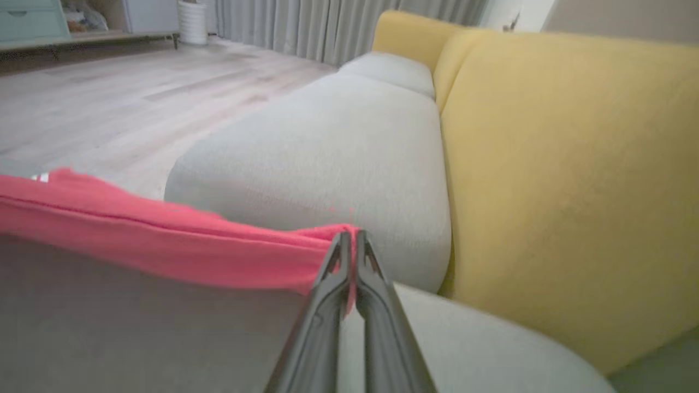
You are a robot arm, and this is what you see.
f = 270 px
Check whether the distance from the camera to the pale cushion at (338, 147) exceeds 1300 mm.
No.
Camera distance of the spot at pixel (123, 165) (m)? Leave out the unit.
0.979
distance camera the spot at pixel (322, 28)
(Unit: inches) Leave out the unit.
118.1
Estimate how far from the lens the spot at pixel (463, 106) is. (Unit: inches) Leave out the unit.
34.1
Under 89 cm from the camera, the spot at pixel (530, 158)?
Yes.
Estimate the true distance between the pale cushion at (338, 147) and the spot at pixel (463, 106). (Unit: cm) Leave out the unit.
53.0
